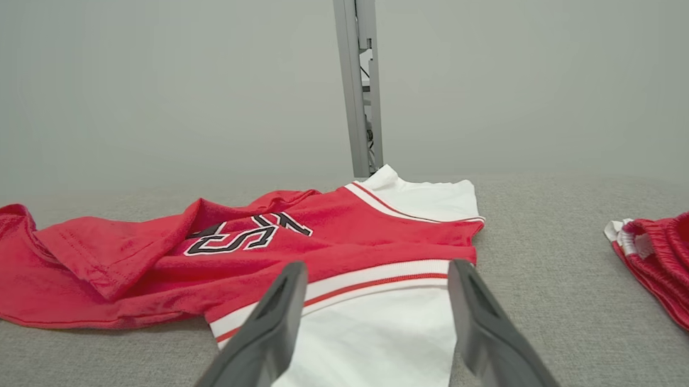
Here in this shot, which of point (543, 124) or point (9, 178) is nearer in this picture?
point (543, 124)

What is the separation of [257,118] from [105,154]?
1.234ft

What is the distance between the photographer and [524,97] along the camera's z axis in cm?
65.0

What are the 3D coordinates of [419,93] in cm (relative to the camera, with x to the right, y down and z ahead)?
(14.4, -18.9, 68.6)

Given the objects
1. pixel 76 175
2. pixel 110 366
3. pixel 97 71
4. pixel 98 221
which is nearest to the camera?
pixel 110 366

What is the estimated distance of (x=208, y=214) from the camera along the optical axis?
1.004ft

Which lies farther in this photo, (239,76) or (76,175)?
(76,175)

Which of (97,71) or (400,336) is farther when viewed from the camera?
(97,71)

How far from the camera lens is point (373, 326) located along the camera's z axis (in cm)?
18.5

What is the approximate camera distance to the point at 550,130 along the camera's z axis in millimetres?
663

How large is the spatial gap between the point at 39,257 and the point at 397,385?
301 millimetres

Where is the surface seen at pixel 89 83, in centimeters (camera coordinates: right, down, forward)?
(-51.2, -21.9, 76.4)

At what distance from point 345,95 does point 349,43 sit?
88 mm

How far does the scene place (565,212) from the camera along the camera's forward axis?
32.1cm

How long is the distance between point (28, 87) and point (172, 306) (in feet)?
2.759

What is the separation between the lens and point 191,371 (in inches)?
7.87

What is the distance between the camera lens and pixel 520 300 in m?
0.221

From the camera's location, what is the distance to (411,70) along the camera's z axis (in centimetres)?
67.2

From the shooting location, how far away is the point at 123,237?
0.265 meters

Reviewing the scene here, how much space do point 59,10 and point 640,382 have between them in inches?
38.36

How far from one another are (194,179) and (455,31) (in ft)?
2.026

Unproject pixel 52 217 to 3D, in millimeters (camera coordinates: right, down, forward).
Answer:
(-348, 30, 435)

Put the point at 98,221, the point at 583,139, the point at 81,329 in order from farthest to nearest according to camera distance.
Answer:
the point at 583,139, the point at 98,221, the point at 81,329
